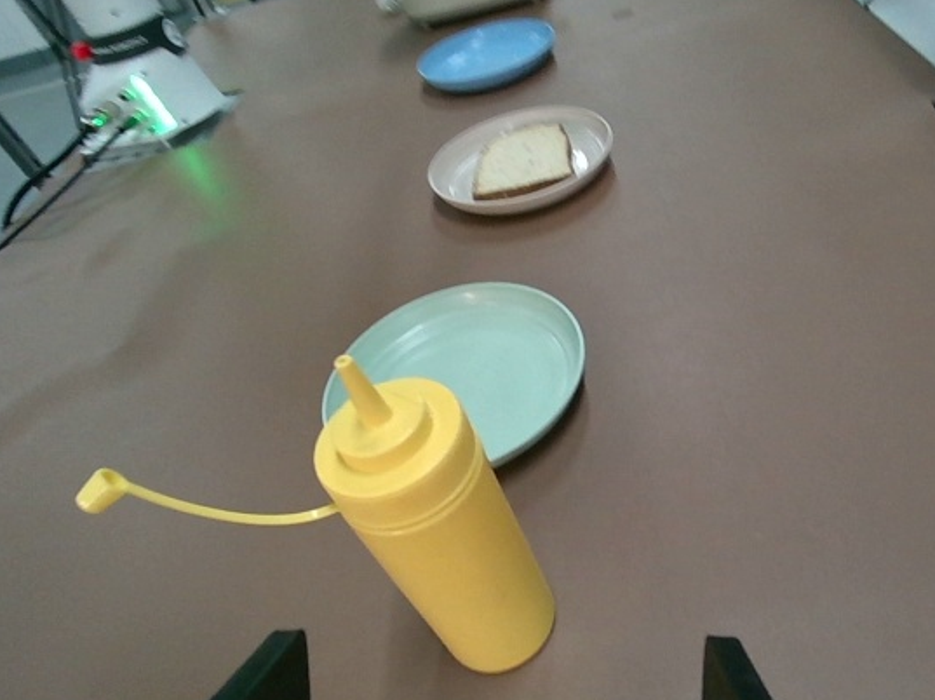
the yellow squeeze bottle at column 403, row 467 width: 57 millimeters
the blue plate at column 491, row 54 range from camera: 976 millimeters
